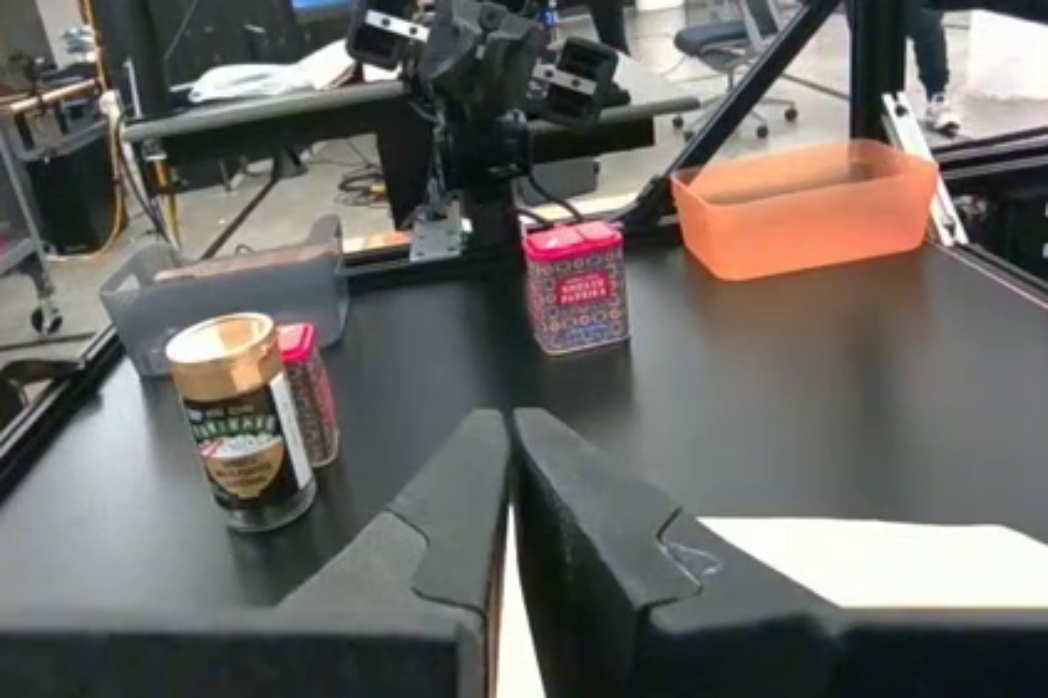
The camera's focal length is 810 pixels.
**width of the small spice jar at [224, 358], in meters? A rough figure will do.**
approximately 0.06 meters

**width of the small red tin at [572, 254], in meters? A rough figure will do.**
approximately 0.07 meters

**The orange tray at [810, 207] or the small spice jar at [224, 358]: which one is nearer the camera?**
the small spice jar

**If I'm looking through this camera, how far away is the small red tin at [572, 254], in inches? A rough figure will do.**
approximately 22 inches

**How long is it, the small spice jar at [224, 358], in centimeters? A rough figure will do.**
approximately 12 centimeters

